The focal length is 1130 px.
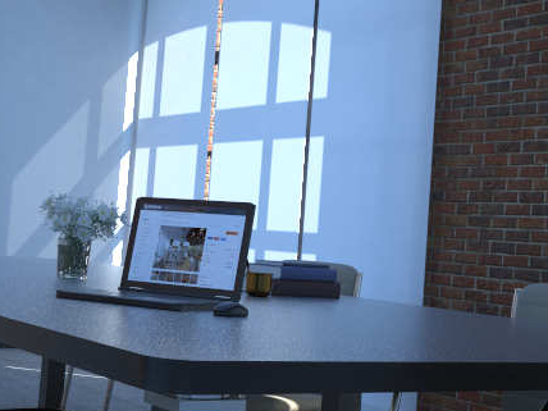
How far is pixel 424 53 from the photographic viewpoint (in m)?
6.47

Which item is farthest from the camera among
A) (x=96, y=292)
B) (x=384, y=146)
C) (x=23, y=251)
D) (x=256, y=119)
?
(x=23, y=251)

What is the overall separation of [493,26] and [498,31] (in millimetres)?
53

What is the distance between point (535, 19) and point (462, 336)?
3.63 metres

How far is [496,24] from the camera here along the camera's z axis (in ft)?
20.1

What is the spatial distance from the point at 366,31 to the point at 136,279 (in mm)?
4137

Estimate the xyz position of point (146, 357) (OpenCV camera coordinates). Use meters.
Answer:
(-0.19, 0.23, 1.69)

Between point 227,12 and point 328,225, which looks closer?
point 328,225

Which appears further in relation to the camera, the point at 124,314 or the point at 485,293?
the point at 485,293

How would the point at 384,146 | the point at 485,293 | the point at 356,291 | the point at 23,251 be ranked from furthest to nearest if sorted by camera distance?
the point at 23,251
the point at 384,146
the point at 485,293
the point at 356,291

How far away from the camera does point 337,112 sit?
7140 mm

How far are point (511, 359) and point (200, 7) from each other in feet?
22.9

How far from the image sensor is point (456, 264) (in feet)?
20.5

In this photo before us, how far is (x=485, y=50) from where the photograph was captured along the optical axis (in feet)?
20.2

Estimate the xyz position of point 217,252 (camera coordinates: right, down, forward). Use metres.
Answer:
(-0.15, 0.13, 3.02)

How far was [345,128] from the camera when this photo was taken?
278 inches

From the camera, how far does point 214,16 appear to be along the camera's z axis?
28.1ft

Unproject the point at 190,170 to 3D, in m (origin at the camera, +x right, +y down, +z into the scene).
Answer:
(-0.64, -0.27, 8.68)

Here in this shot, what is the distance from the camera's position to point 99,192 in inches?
371

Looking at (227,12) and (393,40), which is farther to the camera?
(227,12)

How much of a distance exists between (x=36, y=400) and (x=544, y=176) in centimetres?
309

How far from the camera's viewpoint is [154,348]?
1.80m

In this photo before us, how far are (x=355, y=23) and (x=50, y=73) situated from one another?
3152 mm
